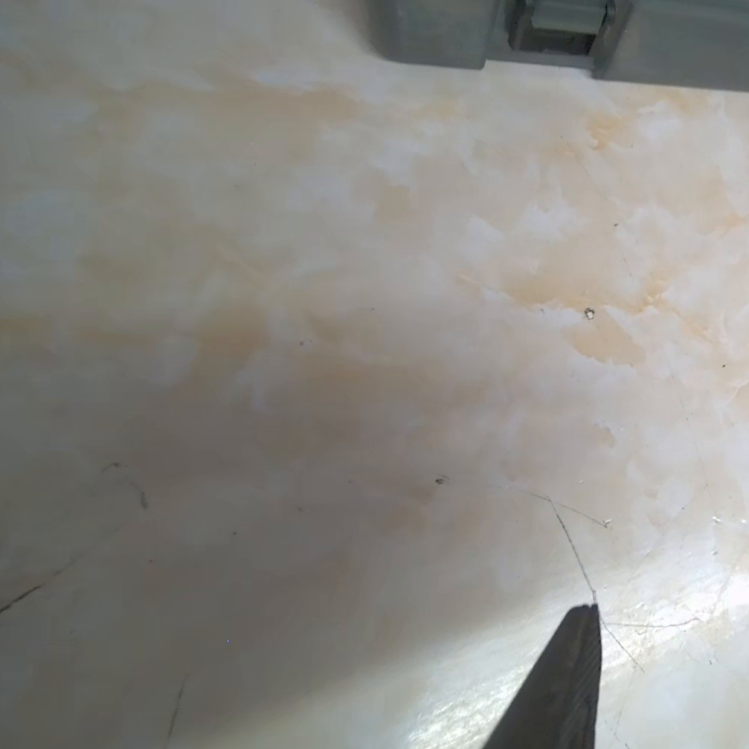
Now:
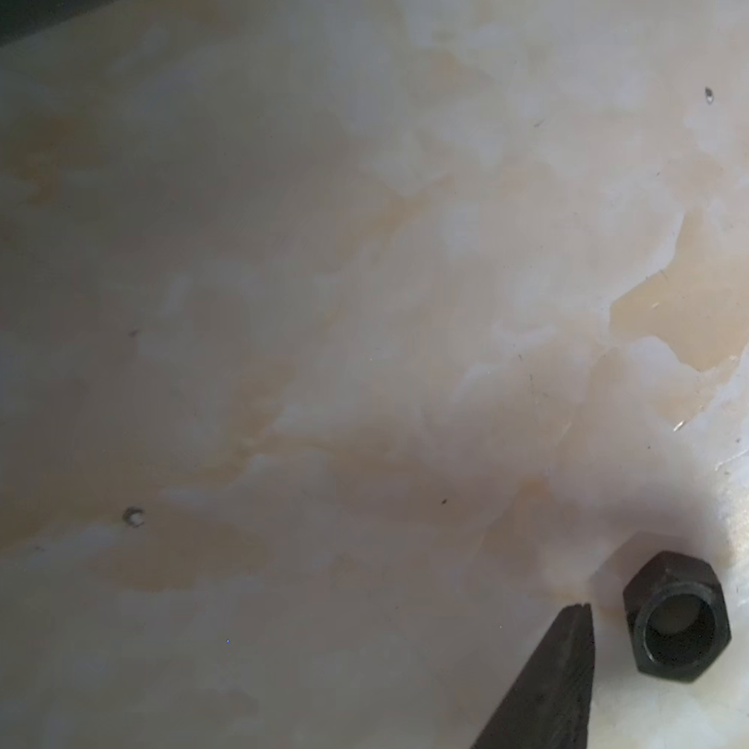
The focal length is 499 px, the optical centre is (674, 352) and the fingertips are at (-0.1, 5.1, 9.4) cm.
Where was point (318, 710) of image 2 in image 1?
[642, 456]
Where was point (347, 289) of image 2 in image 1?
[707, 244]
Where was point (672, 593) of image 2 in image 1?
out of view
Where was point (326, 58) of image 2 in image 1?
[722, 144]
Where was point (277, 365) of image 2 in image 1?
[670, 266]
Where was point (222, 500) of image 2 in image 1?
[630, 322]
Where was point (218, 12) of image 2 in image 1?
[687, 107]
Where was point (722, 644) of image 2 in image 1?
out of view
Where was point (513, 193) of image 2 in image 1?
out of view
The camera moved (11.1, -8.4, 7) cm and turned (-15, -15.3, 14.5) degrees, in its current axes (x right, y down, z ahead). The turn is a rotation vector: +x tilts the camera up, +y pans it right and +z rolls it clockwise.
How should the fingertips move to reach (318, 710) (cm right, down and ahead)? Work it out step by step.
In image 1: (642, 456)
Lens distortion: small
With the camera's turn undone = (642, 456) rotated by (15, 15.3, -14.5) degrees = (786, 313)
Disparity in x = 786 - 318 = 468 px
Pixels from centre = 786 - 674 = 112 px
Depth = (focal length * move right - pixels from centre * move ahead) / disparity = (499 * 11.1 - 112 * 7) / 468 = (5538.9 - 784) / 468 = 4754.9 / 468 = 10.2 cm
Right of the camera ≈ -7.3 cm
Down from the camera ≈ 6.9 cm
Offset = (right, down, depth) - fingertips = (-7.3, 6.9, 10.2) - (-0.1, 5.1, 9.4) = (-7.2, 1.8, 0.8) cm
Is that point where the fingertips would close? no
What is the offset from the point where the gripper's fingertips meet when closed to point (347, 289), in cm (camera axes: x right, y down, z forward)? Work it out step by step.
In image 1: (707, 244)
Lens distortion: small
With the camera's turn undone = (707, 244) rotated by (15, 15.3, -14.5) degrees = (805, 62)
Disparity in x = 805 - 347 = 458 px
Pixels from centre = 805 - 674 = 131 px
Depth = (focal length * move right - pixels from centre * move ahead) / disparity = (499 * 11.1 - 131 * 7) / 458 = (5538.9 - 917) / 458 = 4621.9 / 458 = 10.1 cm
Right of the camera = (x - centre x) * depth / focal length = (347 - 674) * 10.1 / 499 = -6.6 cm
Down from the camera = (y - centre y) * depth / focal length = (289 - 352) * 10.1 / 499 = -1.3 cm
Offset = (right, down, depth) - fingertips = (-6.6, -1.3, 10.1) - (-0.1, 5.1, 9.4) = (-6.5, -6.4, 0.7) cm
Is that point where the fingertips would close? no
